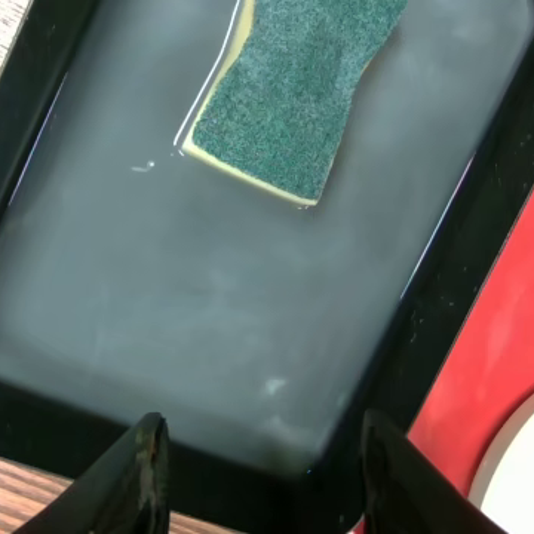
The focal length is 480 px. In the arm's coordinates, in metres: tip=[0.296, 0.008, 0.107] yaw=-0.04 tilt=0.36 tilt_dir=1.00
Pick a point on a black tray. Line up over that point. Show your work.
Black tray: at (162, 327)
Spot straight below the gripper: (213, 306)
Error right in the image ≈ -0.022 m
Error up in the image ≈ -0.008 m
Image right, in the arm's axes = (cos(yaw), sin(yaw)) = (cos(-0.04), sin(-0.04)) = (0.999, -0.040)
Image up, in the arm's axes = (-sin(yaw), cos(yaw)) = (0.040, 0.999)
Move = error right × image right + error up × image up = -0.022 × (0.999, -0.040) + (-0.008) × (0.040, 0.999) = (-0.022, -0.007) m
New position = tip + move = (0.296, 0.008) + (-0.022, -0.007) = (0.274, 0.001) m
Distance to move = √((-0.022)² + (-0.007)²) = 0.023 m
Lined up already (within 0.02 m)? 0.023 ≥ 0.02, so no
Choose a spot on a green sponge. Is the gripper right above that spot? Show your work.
Green sponge: at (295, 97)
Spot straight below the gripper: (213, 306)
Error right in the image ≈ 0.029 m
Error up in the image ≈ 0.083 m
Image right, in the arm's axes = (cos(yaw), sin(yaw)) = (cos(-0.04), sin(-0.04)) = (0.999, -0.040)
Image up, in the arm's axes = (-sin(yaw), cos(yaw)) = (0.040, 0.999)
Move = error right × image right + error up × image up = 0.029 × (0.999, -0.040) + 0.083 × (0.040, 0.999) = (0.032, 0.082) m
New position = tip + move = (0.296, 0.008) + (0.032, 0.082) = (0.328, 0.090) m
Distance to move = √(0.032² + 0.082²) = 0.088 m
Lined up (within 0.02 m)? 0.088 ≥ 0.02, so no
